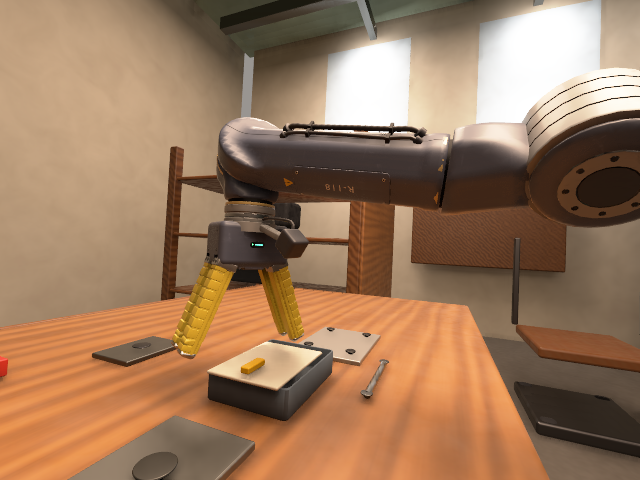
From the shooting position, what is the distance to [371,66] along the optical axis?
4.71 metres

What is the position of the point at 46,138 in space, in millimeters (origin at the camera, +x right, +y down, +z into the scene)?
(-2613, -970, 2930)

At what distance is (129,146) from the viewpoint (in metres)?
3.70

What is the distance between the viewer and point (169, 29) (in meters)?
4.16

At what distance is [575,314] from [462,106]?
298.1 cm

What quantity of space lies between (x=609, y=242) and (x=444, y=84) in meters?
2.84

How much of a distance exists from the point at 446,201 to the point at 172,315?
73.0 centimetres

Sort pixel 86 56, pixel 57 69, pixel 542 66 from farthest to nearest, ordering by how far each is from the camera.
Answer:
pixel 542 66, pixel 86 56, pixel 57 69

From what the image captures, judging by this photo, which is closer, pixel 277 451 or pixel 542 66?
pixel 277 451

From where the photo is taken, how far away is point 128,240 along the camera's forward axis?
3.73 meters

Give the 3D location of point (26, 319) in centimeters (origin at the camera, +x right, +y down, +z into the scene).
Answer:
(-271.7, 73.6, 283.8)

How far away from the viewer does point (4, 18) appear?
2.62 meters

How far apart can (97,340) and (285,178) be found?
0.49 metres

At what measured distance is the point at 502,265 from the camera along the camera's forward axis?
146.33 inches

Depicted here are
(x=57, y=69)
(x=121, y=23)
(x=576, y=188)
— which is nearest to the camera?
(x=576, y=188)

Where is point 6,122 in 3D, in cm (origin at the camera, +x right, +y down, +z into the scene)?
(-272.0, -102.0, 266.1)

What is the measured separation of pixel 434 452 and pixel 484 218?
4.04 m

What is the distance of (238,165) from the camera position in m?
0.35

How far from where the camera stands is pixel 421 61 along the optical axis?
14.578ft

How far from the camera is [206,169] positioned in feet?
16.06

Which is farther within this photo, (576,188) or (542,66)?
(542,66)

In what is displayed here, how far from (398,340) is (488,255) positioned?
365.8 centimetres
